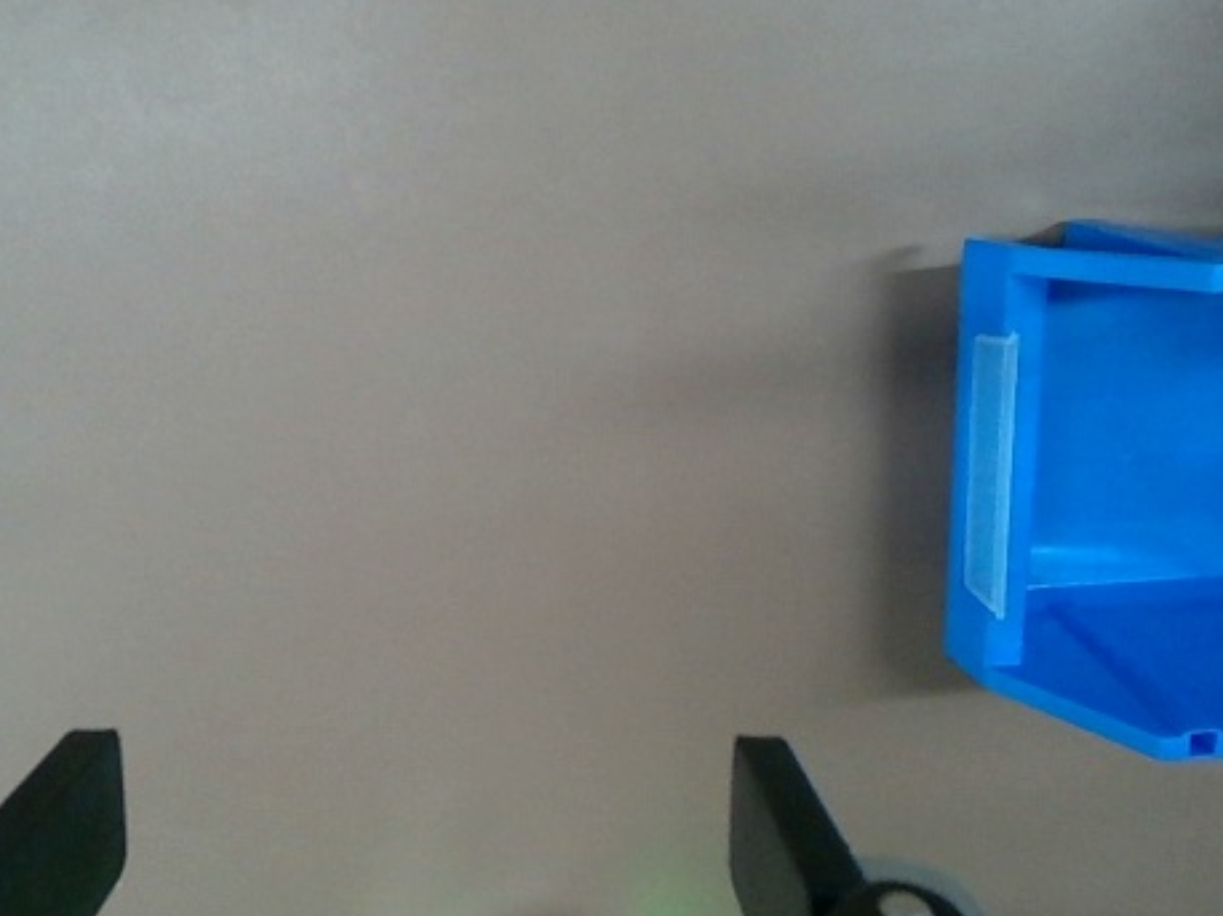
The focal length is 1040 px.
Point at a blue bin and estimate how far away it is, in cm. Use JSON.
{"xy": [1146, 401], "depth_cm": 57.6}
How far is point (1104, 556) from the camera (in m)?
0.60
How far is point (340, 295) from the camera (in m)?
0.58
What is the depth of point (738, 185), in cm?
55.3
